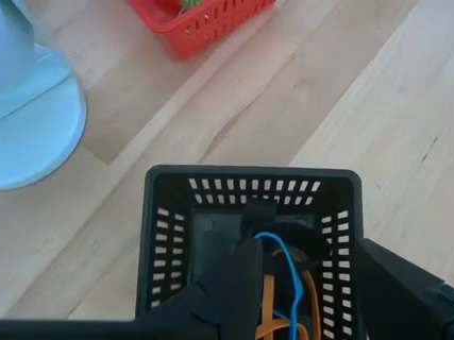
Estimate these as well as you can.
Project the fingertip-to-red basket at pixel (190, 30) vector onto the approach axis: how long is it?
5.4 inches

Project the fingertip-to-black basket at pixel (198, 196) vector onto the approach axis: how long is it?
3.9 inches

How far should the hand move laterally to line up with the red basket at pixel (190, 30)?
left: 2.5 inches

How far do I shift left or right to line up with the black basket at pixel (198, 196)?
left: 2.3 inches

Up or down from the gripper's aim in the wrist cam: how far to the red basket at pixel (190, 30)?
up: 3.1 inches

